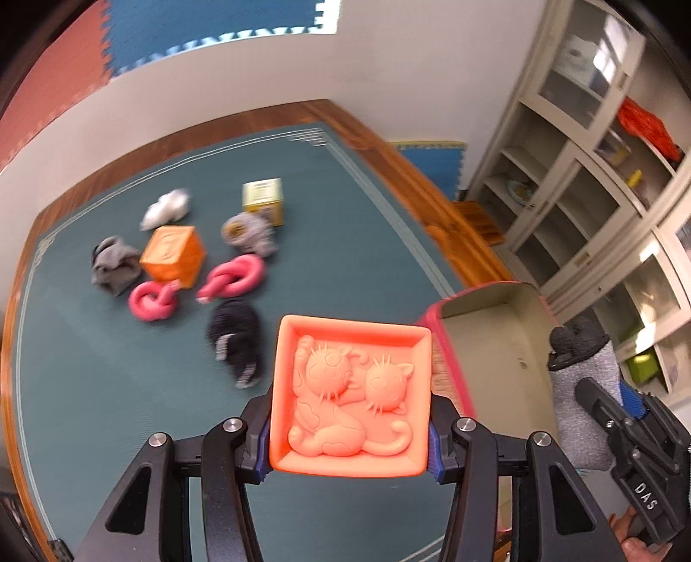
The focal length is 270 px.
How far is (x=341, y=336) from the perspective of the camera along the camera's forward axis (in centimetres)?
8.9

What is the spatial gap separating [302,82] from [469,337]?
754mm

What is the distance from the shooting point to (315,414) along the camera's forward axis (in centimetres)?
8.1

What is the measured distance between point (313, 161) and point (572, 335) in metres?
0.456

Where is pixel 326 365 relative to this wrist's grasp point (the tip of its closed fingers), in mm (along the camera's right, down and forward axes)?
(-7, -15, -46)

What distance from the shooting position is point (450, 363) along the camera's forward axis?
0.219m

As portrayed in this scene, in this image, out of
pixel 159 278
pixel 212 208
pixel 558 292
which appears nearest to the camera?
pixel 159 278

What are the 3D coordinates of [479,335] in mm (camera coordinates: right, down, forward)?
(159, 39, 297)

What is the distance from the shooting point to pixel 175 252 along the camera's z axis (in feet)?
0.807

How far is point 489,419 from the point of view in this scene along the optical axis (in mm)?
248

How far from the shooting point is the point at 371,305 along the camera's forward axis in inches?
11.91

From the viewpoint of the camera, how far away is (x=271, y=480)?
20.2 cm

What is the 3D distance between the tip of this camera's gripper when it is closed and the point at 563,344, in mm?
152

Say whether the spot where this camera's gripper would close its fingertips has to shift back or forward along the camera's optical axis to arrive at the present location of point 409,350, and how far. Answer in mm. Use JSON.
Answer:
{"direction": "back", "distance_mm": 40}

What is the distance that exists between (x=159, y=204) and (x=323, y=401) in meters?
0.390

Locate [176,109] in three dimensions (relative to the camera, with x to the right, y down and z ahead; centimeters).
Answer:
(-44.0, -49.5, 43.3)

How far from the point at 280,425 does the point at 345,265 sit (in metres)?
0.262

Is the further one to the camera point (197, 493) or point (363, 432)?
point (197, 493)

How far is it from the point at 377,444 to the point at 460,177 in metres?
1.523

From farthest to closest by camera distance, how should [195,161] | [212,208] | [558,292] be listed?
[558,292], [195,161], [212,208]

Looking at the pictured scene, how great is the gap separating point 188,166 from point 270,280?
1.113 ft

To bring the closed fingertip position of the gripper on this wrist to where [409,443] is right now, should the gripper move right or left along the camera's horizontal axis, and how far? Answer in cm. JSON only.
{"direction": "right", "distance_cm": 2.1}

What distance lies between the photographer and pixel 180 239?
253mm

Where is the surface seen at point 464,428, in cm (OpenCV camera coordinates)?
(3.7, 4.1, 7.4)

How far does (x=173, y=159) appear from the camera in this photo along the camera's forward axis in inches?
16.13

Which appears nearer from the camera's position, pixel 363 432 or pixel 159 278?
pixel 363 432

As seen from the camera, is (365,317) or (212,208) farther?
(212,208)
